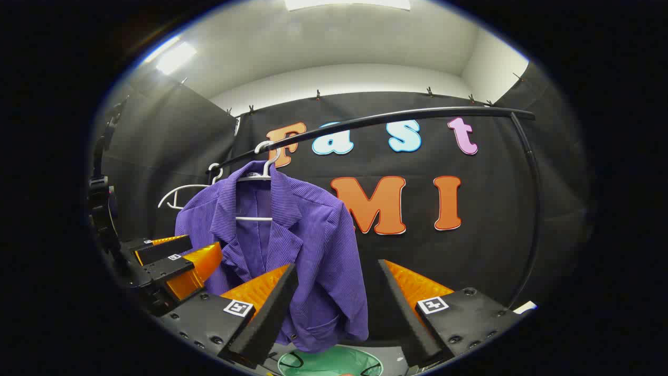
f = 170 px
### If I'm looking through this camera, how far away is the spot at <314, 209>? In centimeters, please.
36.5 centimeters

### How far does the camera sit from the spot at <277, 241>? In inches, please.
12.9 inches

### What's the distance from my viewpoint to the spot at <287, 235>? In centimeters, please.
33.0 centimeters

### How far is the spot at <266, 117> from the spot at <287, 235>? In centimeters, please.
117.1 centimeters

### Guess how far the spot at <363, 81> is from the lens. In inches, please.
46.3 inches

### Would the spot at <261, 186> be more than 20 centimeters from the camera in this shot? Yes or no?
yes

